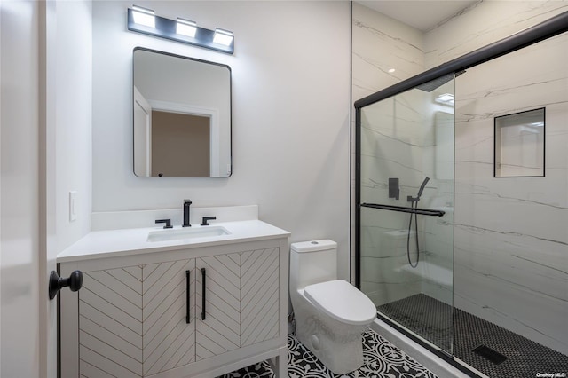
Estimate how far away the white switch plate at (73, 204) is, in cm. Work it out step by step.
Endpoints: (73, 190), (72, 221)
True size: about 14.0 cm
Apparent size = sqrt((73 - 72)^2 + (221 - 190)^2) = 31 px
Focal length: about 260 px
Depth = focal length * true size / apparent size = 260 * 14.0 / 31 = 117.4 cm
